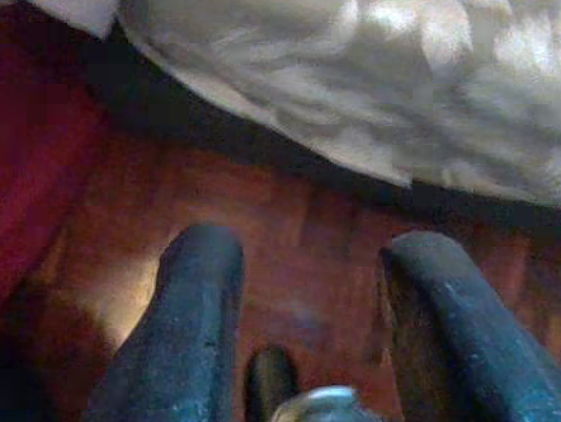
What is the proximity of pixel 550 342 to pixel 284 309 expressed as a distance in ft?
1.25

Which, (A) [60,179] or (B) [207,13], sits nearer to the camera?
(B) [207,13]

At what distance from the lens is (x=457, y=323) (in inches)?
2.73

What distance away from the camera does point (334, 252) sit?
2.318ft

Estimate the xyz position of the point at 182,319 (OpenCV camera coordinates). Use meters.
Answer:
(-0.013, 0.014, 0.066)

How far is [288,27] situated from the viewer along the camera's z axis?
34.9 cm

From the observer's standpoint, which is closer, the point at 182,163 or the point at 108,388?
the point at 108,388

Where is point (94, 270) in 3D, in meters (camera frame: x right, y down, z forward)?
(-0.252, 0.080, 0.689)

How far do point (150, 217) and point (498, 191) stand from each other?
0.44 metres

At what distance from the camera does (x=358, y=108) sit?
432mm

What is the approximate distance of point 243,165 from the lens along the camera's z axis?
0.71 metres

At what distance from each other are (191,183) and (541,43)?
1.572 feet

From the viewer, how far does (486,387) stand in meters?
0.06

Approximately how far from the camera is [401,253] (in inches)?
3.69

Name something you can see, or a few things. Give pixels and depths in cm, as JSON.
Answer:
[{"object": "draped bedsheet", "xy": [435, 47], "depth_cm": 33.8}]

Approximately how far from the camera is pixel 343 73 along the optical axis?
385 mm

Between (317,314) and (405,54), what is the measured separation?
1.407 feet

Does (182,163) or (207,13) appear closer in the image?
(207,13)
